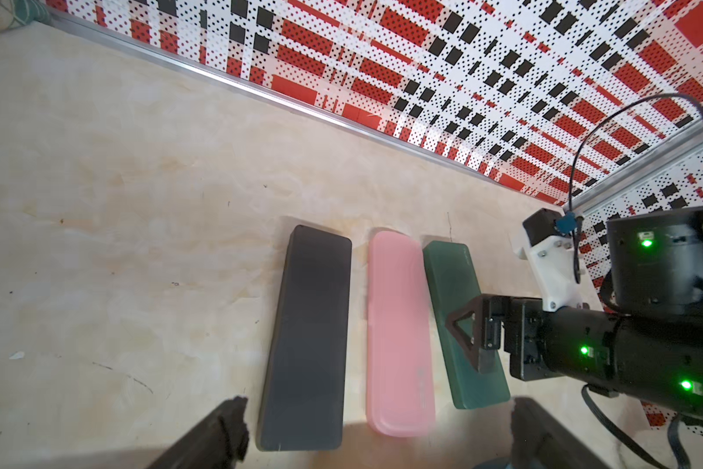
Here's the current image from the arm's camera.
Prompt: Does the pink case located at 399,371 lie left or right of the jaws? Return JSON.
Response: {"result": "right"}

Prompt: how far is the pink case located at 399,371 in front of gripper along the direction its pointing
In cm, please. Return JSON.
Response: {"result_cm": 15.9}

